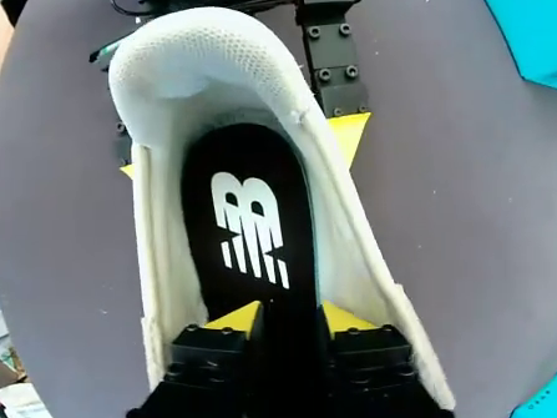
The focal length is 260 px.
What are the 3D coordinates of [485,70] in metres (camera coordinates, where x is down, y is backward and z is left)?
(-0.124, -0.154, -0.182)

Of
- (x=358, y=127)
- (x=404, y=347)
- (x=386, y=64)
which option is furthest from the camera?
(x=386, y=64)

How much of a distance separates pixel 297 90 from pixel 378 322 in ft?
0.286

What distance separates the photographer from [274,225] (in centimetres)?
11.7

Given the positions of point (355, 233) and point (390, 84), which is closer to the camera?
point (355, 233)

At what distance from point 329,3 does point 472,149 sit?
0.501ft

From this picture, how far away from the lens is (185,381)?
0.064 m

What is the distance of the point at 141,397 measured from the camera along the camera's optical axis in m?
0.165

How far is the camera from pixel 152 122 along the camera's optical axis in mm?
73

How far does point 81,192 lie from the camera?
16.4 cm

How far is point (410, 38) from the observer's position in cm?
15.6

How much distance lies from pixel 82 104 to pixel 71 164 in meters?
0.051

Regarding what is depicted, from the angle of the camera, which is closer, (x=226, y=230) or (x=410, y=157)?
(x=226, y=230)

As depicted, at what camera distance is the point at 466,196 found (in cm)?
15.7

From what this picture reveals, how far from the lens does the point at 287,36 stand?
159 mm

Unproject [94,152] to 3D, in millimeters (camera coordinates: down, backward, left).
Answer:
(-43, -164, 143)

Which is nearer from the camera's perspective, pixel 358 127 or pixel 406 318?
pixel 406 318

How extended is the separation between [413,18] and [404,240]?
0.602ft

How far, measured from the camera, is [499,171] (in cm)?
15.5

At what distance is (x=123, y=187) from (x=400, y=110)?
200 millimetres

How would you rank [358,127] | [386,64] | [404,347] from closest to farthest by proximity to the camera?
[404,347], [358,127], [386,64]

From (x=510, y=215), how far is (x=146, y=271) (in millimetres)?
250

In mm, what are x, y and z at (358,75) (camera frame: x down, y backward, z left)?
(-57, -99, -34)
